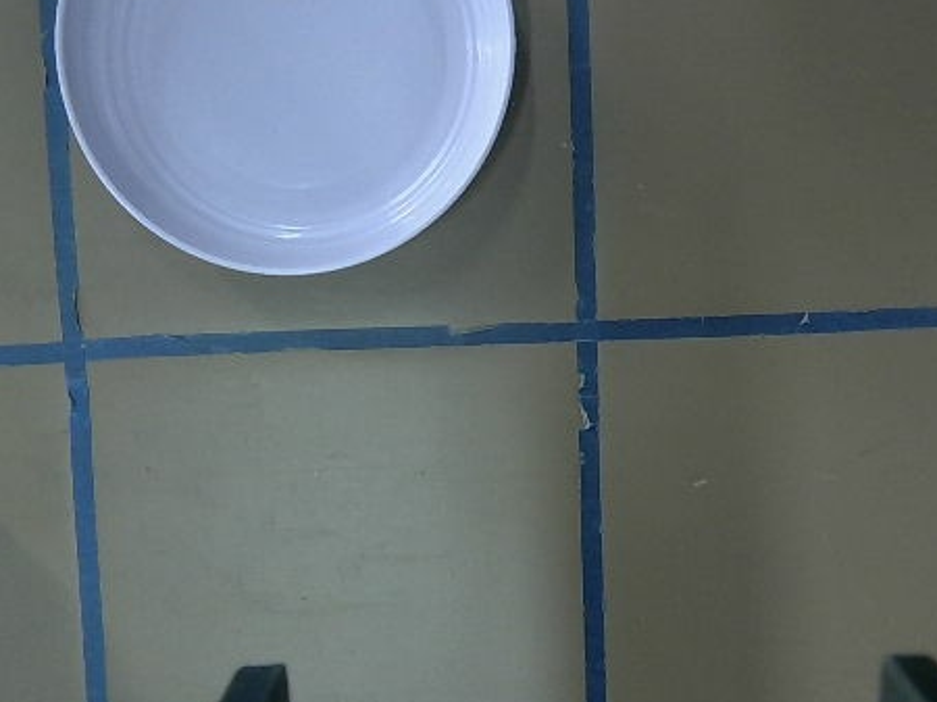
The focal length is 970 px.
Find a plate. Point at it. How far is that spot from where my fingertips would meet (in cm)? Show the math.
Where the fingertips would meet: pixel (578, 683), depth ≈ 16.0 cm
Plate: pixel (286, 42), depth ≈ 44.5 cm
Forward = object depth - fingertip depth = 44.5 - 16.0 = 28.5 cm
Right of the fingertips ≈ -11.2 cm
Down from the fingertips ≈ -19.3 cm
Distance = sqrt(forward^2 + right^2 + down^2) = sqrt(28.5^2 + (-11.2)^2 + (-19.3)^2) = 36.2 cm
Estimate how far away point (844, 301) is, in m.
0.453
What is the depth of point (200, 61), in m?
0.445
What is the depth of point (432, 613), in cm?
46.7
